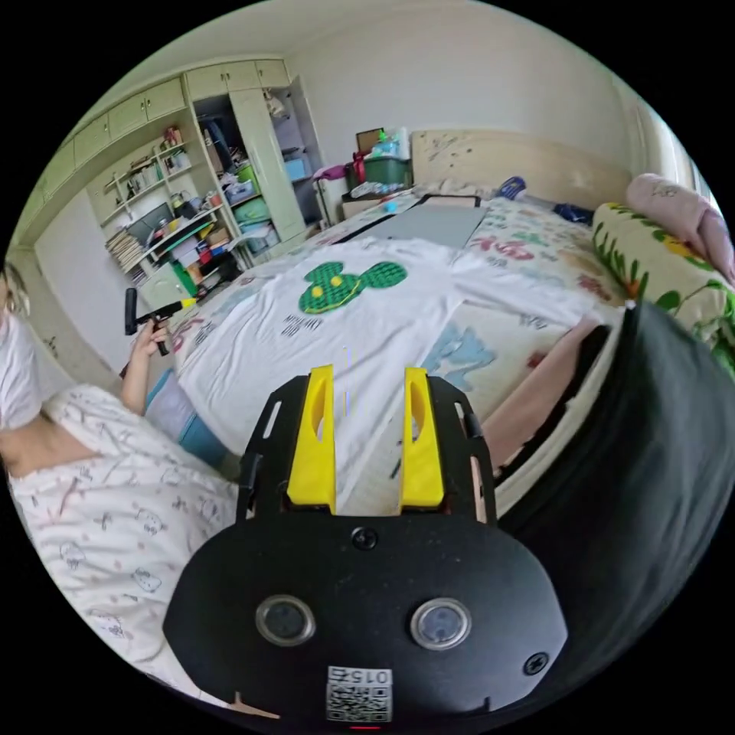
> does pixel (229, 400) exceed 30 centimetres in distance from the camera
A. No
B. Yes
B
